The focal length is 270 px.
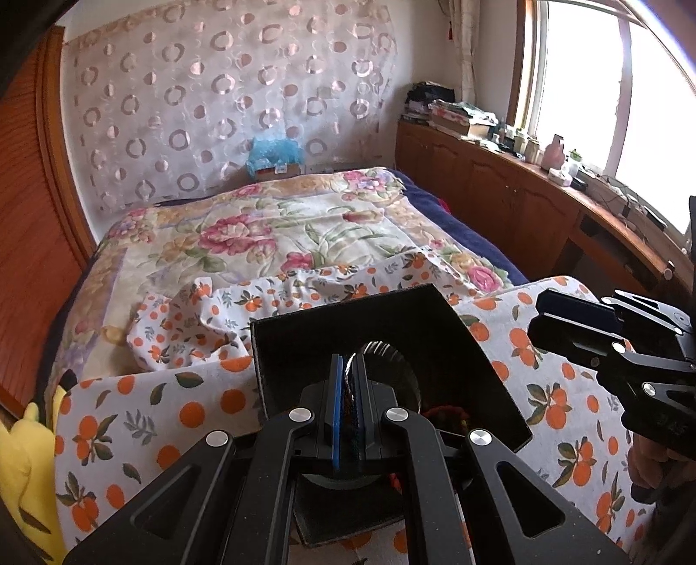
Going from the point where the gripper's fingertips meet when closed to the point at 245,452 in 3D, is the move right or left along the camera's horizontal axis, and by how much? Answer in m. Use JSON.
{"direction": "left", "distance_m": 0.030}

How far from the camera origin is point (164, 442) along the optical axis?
5.45 inches

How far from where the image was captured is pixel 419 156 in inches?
67.53

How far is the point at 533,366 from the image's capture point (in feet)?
0.656

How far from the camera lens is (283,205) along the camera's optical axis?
997 millimetres

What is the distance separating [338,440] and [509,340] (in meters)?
0.217

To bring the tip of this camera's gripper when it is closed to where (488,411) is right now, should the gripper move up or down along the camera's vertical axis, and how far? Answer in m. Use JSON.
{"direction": "down", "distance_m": 0.035}

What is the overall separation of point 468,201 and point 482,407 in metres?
1.595

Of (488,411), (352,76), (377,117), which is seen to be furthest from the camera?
(377,117)

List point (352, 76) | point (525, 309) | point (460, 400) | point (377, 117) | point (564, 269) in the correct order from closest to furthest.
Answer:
1. point (460, 400)
2. point (525, 309)
3. point (564, 269)
4. point (352, 76)
5. point (377, 117)

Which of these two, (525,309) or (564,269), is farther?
(564,269)

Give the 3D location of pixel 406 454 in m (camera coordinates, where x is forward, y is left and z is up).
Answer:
(0.062, -0.016, -0.043)

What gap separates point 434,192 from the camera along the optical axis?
1.711m

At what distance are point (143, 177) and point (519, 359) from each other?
6.743 feet

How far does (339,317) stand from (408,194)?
1108 millimetres

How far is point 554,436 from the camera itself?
0.492ft

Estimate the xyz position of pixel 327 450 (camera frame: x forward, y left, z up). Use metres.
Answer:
(0.069, 0.006, -0.045)

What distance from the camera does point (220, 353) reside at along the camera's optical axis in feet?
1.549

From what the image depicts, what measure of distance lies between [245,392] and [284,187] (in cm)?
108.5

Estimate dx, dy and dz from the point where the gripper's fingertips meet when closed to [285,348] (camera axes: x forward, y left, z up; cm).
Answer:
(3.7, 4.0, 0.1)

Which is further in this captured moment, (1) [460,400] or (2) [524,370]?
(2) [524,370]

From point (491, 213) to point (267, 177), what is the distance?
4.446 ft

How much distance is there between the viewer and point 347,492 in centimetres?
13.2

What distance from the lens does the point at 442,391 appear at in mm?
175

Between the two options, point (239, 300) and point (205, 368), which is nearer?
point (205, 368)

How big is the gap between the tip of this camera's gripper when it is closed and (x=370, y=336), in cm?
5.9

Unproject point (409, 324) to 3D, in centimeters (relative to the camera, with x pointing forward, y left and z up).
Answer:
(19.2, -4.5, -2.1)
